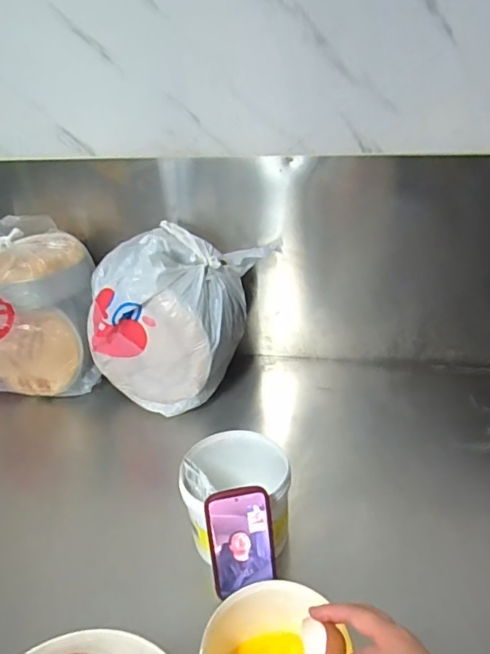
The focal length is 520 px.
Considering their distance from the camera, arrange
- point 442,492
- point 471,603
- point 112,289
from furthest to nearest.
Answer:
1. point 112,289
2. point 442,492
3. point 471,603

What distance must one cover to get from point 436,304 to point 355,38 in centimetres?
53.6

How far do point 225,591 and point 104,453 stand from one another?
0.547 m

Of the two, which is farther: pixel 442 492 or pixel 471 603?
pixel 442 492

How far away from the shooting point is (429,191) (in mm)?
993

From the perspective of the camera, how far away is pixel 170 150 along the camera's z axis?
1005mm

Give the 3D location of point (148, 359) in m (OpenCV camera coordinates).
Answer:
(-0.181, 0.061, 0.975)

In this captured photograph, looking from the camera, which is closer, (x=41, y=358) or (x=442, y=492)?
(x=442, y=492)

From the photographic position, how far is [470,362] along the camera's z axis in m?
1.092

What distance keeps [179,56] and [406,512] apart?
0.877 metres

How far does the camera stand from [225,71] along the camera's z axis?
0.918m

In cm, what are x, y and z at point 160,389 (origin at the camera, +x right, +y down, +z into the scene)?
(-16.5, 12.2, 101.3)

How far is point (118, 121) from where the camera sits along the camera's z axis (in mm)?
999

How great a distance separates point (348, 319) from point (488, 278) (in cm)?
29.7

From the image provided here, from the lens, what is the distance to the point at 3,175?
1439mm

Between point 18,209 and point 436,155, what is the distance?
0.912 m

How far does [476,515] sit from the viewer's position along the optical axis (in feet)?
2.789

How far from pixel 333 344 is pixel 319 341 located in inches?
1.22

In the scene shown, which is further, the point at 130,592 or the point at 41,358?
the point at 41,358

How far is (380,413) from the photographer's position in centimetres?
99.2

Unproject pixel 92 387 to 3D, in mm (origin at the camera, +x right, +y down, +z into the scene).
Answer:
(-326, 129, 1109)

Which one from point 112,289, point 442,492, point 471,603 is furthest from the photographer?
point 112,289

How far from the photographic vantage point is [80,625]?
74.1cm
